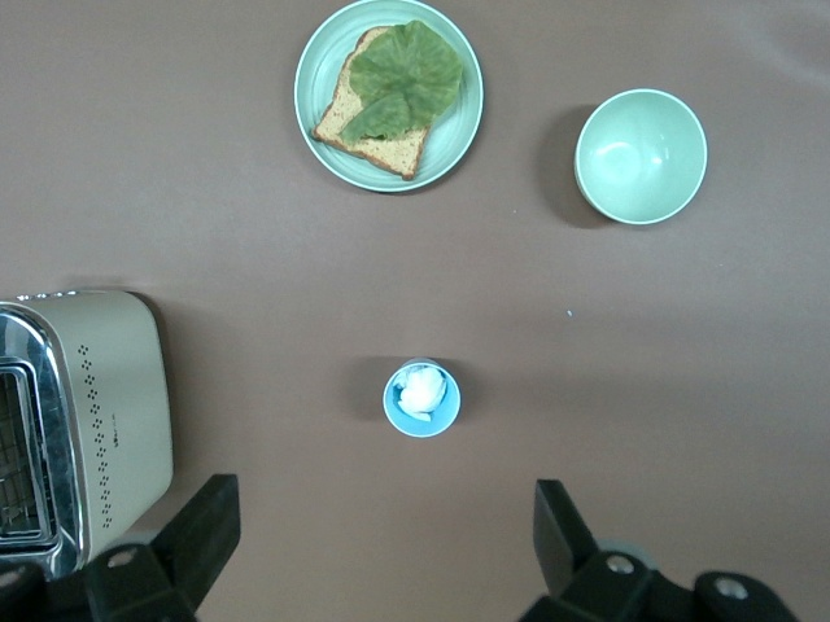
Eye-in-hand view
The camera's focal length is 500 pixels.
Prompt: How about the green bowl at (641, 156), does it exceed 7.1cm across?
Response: Yes.

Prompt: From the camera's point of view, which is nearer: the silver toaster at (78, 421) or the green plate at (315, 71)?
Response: The silver toaster.

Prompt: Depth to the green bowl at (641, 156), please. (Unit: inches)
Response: I'd say 21.5in.

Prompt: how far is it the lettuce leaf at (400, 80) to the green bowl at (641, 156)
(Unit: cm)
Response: Looks like 27.4cm.

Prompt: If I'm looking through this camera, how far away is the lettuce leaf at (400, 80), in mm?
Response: It's roughly 524mm from the lens.

